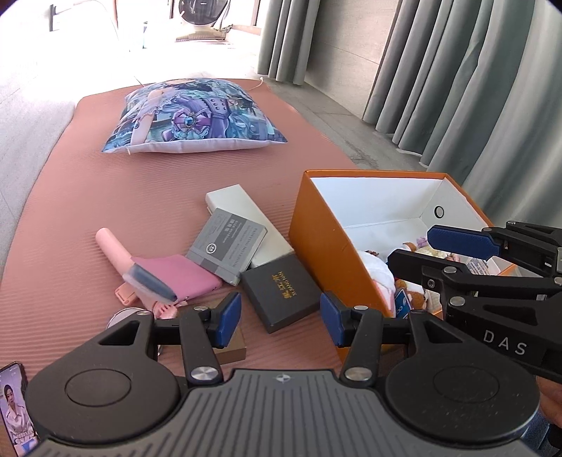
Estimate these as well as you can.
**Question:** What's the camera's distance to the surface at 317,35? [m]
**Answer:** Approximately 0.936 m

**Question:** What depth does the camera see the surface at 502,194 at? [m]
**Answer:** Approximately 0.487 m

**Question:** The surface at 106,231 is less than 0.2 m from camera, true? True or false?
**Answer:** False

**Question:** Could you check if the surface at 201,15 is closer to the camera than 1 m? True or false?
**Answer:** False

